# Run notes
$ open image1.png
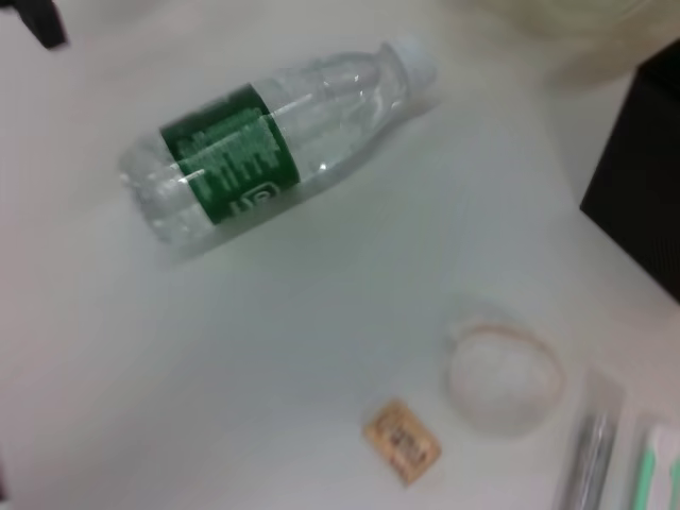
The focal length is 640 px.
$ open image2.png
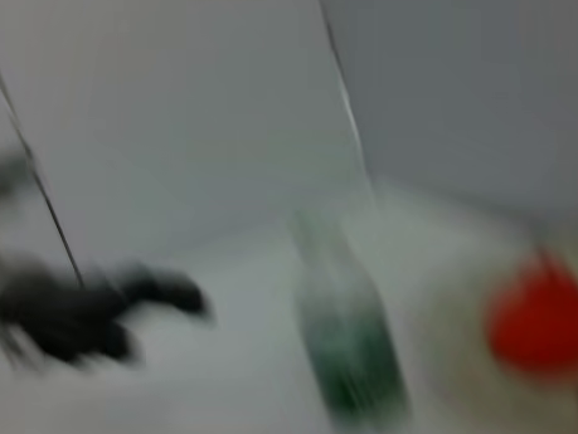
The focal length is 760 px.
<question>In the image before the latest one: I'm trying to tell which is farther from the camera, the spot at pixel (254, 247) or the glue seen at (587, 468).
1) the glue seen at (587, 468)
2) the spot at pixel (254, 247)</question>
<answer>2) the spot at pixel (254, 247)</answer>
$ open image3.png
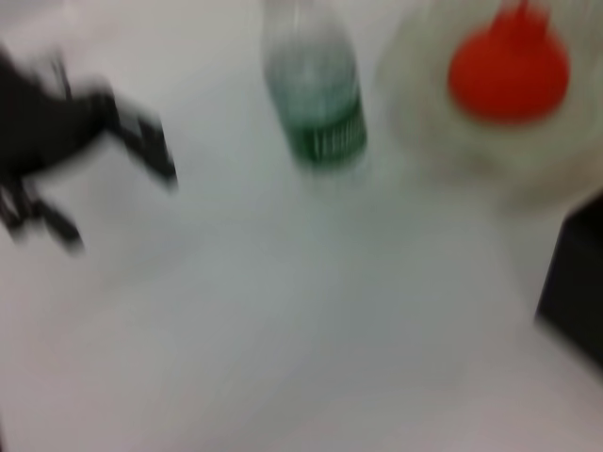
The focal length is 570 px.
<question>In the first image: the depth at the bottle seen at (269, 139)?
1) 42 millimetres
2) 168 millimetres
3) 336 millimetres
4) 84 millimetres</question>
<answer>3) 336 millimetres</answer>
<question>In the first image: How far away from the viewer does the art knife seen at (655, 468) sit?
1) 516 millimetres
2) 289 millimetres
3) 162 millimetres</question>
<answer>2) 289 millimetres</answer>
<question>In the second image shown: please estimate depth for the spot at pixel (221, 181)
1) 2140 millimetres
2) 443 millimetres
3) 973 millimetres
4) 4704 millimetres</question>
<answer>3) 973 millimetres</answer>
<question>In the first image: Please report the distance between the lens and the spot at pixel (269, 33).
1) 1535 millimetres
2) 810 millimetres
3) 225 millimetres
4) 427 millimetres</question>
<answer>4) 427 millimetres</answer>
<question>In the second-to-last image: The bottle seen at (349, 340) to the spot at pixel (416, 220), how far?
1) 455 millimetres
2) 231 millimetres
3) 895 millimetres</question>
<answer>1) 455 millimetres</answer>
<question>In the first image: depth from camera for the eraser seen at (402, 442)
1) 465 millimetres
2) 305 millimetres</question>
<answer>2) 305 millimetres</answer>
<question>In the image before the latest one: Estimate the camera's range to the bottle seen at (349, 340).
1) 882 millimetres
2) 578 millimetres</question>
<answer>2) 578 millimetres</answer>
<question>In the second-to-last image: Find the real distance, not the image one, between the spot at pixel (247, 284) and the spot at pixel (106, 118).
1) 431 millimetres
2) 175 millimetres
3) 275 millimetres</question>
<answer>3) 275 millimetres</answer>
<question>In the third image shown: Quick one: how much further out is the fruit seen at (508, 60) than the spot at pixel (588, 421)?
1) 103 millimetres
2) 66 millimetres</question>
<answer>1) 103 millimetres</answer>
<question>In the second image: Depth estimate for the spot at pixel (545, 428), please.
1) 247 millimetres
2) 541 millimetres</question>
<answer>2) 541 millimetres</answer>
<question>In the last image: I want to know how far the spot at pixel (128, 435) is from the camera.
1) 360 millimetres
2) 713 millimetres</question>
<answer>1) 360 millimetres</answer>
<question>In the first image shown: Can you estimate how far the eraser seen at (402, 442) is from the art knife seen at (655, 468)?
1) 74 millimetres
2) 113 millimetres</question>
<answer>2) 113 millimetres</answer>
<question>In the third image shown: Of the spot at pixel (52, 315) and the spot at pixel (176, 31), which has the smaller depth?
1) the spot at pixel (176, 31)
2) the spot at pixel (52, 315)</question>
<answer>2) the spot at pixel (52, 315)</answer>
